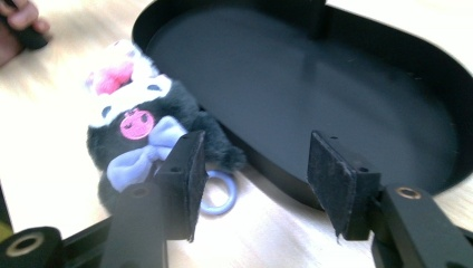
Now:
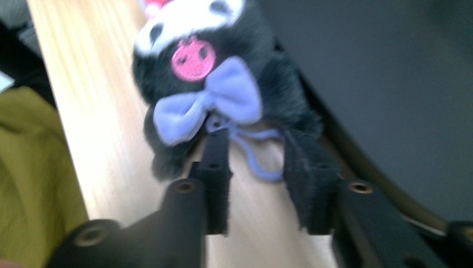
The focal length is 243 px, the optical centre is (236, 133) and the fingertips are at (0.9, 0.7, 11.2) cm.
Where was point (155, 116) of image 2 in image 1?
[108, 172]
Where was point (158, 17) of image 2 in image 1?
[108, 101]
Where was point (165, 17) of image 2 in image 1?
[113, 100]
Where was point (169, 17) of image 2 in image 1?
[116, 99]
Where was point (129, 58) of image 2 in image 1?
[85, 136]
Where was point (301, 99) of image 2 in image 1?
[224, 140]
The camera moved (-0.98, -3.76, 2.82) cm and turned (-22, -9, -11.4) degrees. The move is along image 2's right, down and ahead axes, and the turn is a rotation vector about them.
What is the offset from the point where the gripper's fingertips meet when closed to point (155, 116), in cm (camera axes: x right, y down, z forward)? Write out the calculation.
Match in image 1: (108, 172)
Lens distortion: small
Corrected for the turn = (108, 172) rotated by (22, 9, 11.4) degrees = (155, 57)
Disparity in y = 57 − 116 = -59 px
Pixels from centre = 57 − 133 = -76 px
Depth = (focal length × move down − pixels from centre × move ahead) / disparity = (243 × (-3.76) − (-76) × 2.82) / (-59) = (-913.68 − (-214.32)) / (-59) = -699.36 / (-59) = 11.9 cm
Right of the camera = (x − centre x) × depth / focal length = (155 − 236) × 11.9 / 243 = -4.0 cm
Down from the camera = (y − centre y) × depth / focal length = (116 − 133) × 11.9 / 243 = -0.8 cm
Offset = (right, down, depth) − fingertips = (-4.0, -0.8, 11.9) − (0.9, 0.7, 11.2) = (-4.9, -1.5, 0.7) cm
Between the fingers? maybe
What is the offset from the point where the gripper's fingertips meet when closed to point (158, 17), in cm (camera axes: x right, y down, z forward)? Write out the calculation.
Match in image 1: (108, 101)
Lens distortion: small
Corrected for the turn = (108, 101) rotated by (22, 9, 11.4) degrees = (157, -22)
Disparity in y = -22 − 17 = -39 px
Pixels from centre = -22 − 133 = -155 px
Depth = (focal length × move down − pixels from centre × move ahead) / disparity = (243 × (-3.76) − (-155) × 2.82) / (-39) = (-913.68 − (-437.1)) / (-39) = -476.58 / (-39) = 12.2 cm
Right of the camera = (x − centre x) × depth / focal length = (158 − 236) × 12.2 / 243 = -3.9 cm
Down from the camera = (y − centre y) × depth / focal length = (17 − 133) × 12.2 / 243 = -5.8 cm
Offset = (right, down, depth) − fingertips = (-3.9, -5.8, 12.2) − (0.9, 0.7, 11.2) = (-4.8, -6.5, 1.0) cm
Between the fingers? no
